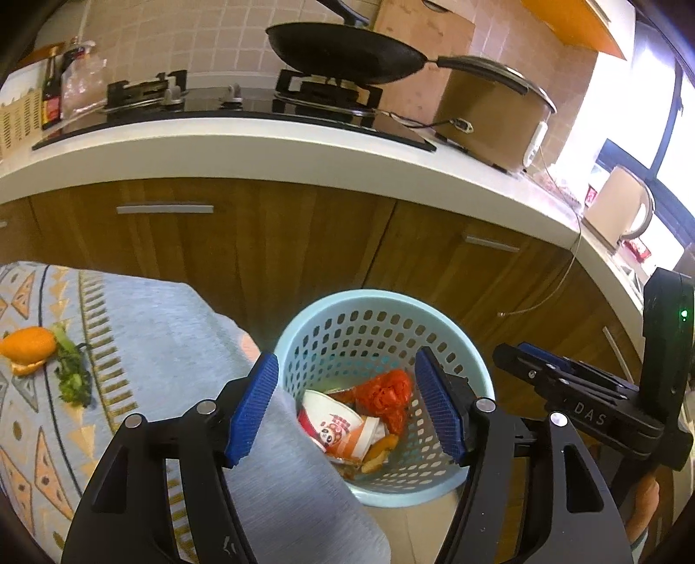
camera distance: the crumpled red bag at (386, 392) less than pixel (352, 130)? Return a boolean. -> False
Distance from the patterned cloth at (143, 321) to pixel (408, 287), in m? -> 0.400 m
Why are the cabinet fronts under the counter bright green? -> The cabinet fronts aren't green; they are brown with a wood-grain look.
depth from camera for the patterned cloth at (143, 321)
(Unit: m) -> 0.178 m
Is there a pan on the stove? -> Yes, a dark pan is sitting on the stove.
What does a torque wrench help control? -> How tightly a bolt is turned
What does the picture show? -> A gripper with blue pads is in a kitchen, in front of a basket of rubbish, a cloth-covered table and a counter with a stove.
